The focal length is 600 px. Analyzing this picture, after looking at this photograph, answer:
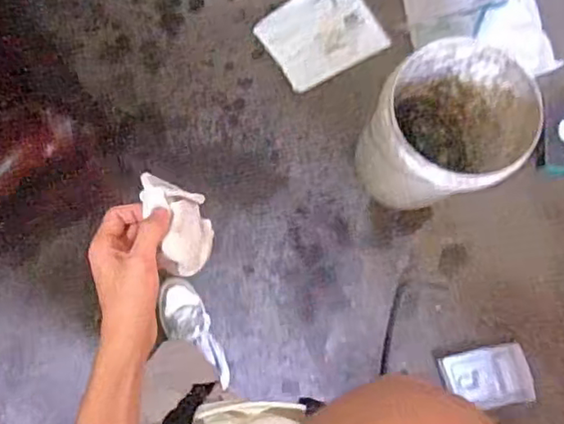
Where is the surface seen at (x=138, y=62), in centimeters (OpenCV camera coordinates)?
(-32.5, -33.6, 132.5)

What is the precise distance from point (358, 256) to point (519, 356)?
1.172ft

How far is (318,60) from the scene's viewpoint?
137.9 centimetres

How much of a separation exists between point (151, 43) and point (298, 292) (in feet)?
2.09

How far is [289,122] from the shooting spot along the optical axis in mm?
1357

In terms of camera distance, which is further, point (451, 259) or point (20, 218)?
point (451, 259)

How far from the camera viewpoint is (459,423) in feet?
0.98

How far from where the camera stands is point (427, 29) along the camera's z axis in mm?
1389

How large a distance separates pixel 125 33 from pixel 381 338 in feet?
2.80

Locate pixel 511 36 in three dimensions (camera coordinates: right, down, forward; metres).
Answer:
(0.461, -0.363, 1.361)

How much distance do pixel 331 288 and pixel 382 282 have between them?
0.339 feet

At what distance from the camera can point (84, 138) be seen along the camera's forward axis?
4.235 ft

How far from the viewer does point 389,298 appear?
130.5cm

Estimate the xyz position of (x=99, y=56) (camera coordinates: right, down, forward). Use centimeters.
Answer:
(-41.0, -34.7, 130.4)

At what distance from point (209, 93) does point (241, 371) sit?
606 mm

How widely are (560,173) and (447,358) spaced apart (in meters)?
0.45

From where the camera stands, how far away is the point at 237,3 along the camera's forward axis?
135.0 centimetres

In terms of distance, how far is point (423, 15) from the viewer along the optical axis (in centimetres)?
140.0

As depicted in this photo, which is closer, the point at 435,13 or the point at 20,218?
the point at 20,218

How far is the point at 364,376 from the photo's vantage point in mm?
1271
